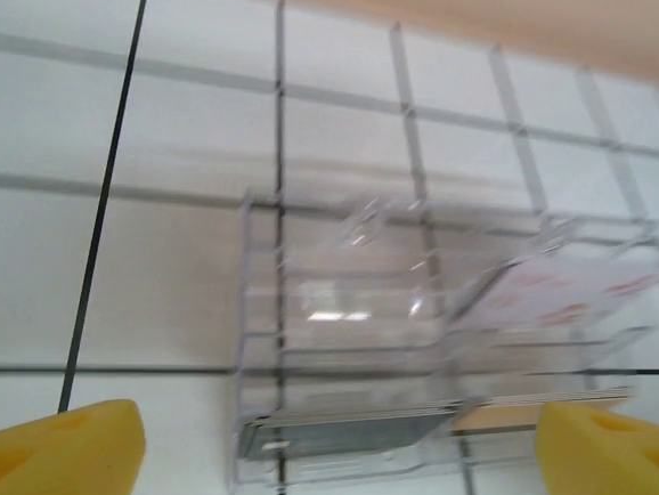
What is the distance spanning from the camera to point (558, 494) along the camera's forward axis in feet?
0.28

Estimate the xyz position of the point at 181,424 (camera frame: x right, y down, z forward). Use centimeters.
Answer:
(-7.0, 8.4, 21.1)

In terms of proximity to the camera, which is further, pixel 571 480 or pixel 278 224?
pixel 278 224

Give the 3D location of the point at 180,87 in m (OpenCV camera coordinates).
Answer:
(-0.099, -0.107, 0.302)

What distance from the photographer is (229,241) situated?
26.1 cm

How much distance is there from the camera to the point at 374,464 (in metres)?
0.23

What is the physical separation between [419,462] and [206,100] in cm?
25.6

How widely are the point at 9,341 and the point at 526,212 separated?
0.33 meters

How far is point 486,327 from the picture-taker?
0.22m

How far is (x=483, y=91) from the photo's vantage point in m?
0.39

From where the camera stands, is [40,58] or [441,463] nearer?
[441,463]

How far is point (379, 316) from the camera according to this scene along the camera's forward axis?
10.38 inches

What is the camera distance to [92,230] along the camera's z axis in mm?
242

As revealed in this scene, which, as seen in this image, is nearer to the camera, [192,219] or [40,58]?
[192,219]

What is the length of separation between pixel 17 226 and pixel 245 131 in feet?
0.46

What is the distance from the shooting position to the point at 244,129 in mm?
300

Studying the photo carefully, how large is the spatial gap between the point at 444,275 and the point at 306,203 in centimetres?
9.9
